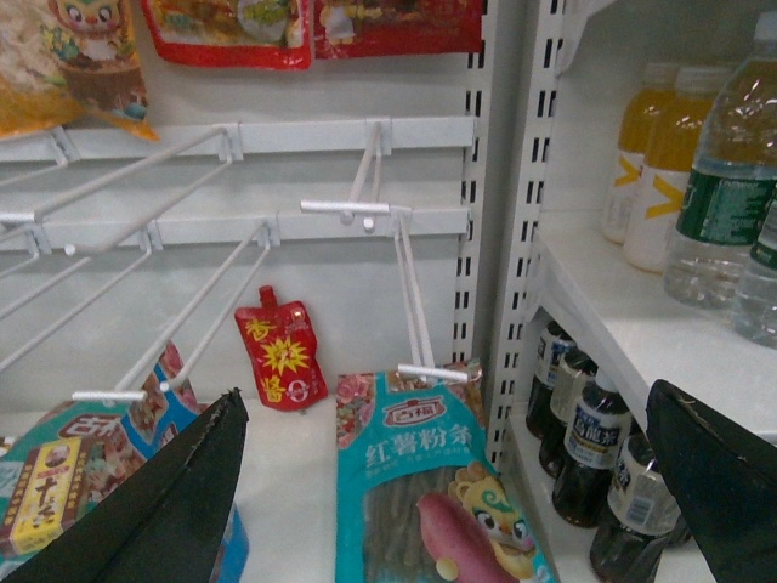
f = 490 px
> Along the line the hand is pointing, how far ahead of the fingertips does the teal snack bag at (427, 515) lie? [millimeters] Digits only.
220
